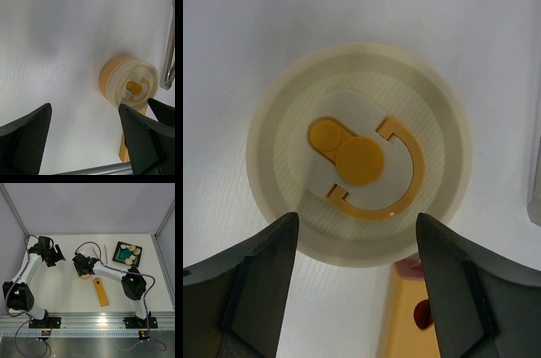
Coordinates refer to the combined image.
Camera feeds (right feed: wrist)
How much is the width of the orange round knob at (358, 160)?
~2.4 cm
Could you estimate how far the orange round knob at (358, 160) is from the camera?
~14.6 cm
